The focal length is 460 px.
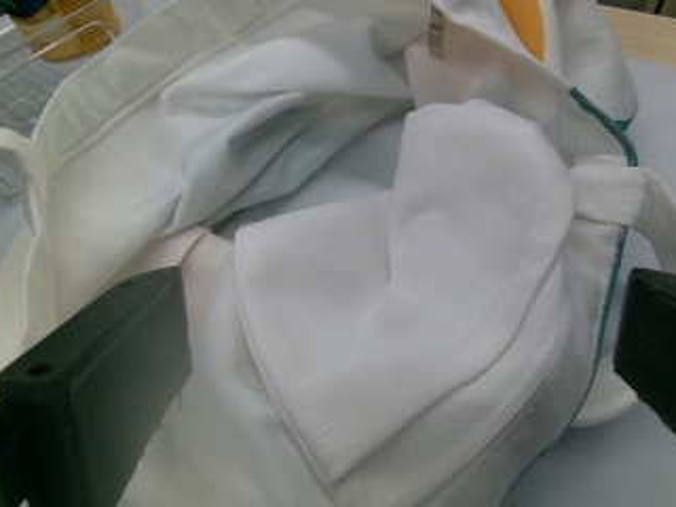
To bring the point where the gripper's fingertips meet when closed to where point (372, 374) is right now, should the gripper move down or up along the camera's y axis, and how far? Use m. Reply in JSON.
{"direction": "down", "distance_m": 0.028}

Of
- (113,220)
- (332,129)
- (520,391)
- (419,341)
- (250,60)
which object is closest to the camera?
(520,391)

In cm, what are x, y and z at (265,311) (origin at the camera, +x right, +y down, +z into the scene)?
(-2.3, 1.9, 15.0)

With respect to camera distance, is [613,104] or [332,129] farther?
[332,129]

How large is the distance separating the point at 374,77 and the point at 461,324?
5.78 inches

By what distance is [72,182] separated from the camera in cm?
22.0

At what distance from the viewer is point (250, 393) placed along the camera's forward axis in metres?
0.134

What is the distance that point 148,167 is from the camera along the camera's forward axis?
9.17 inches

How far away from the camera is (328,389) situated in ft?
0.418

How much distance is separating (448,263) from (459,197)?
0.028 m

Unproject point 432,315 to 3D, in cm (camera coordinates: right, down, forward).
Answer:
(3.2, 2.1, 15.4)

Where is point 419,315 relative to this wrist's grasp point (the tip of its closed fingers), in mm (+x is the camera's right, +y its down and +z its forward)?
(14, 15, 45)

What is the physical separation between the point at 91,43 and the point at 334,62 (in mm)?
231

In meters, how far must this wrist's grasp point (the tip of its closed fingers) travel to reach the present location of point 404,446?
0.044

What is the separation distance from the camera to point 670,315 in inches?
3.05

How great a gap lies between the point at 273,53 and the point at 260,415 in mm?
181

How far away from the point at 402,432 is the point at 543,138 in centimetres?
11.9

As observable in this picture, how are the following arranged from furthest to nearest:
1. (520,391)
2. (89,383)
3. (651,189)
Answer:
(651,189)
(520,391)
(89,383)

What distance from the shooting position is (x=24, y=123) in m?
0.366

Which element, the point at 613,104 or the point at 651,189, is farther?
the point at 613,104

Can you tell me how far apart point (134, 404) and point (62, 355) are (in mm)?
16

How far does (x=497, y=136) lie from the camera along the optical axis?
6.78 inches

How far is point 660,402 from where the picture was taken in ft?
0.269

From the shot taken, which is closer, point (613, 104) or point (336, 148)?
point (613, 104)

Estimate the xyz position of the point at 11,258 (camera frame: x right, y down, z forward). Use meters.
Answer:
(-0.130, 0.002, 0.189)

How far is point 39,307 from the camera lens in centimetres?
16.0

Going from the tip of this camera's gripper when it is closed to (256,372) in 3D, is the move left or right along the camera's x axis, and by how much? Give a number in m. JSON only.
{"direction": "left", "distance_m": 0.038}
